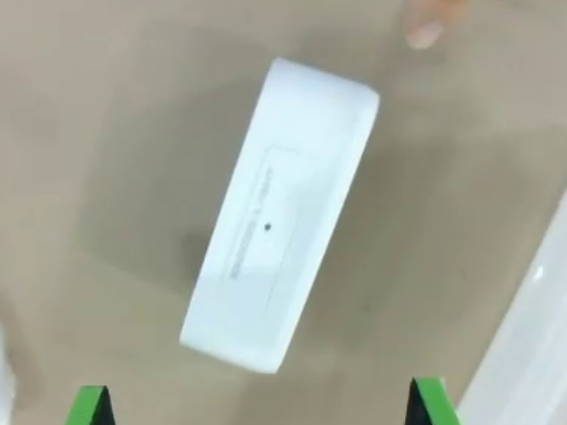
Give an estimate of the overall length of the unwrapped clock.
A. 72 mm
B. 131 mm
B
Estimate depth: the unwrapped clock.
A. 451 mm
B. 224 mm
B
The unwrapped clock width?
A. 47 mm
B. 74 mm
A
